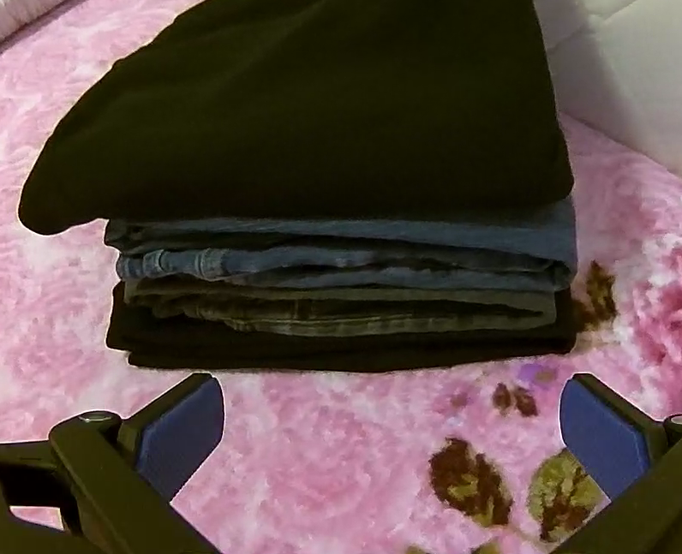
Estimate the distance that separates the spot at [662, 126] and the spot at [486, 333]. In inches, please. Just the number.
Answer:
10.8
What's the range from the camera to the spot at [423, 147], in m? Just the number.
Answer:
0.403
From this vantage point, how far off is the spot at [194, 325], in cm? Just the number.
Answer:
50.1
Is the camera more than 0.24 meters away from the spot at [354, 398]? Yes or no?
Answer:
yes
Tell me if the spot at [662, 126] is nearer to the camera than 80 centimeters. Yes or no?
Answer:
yes
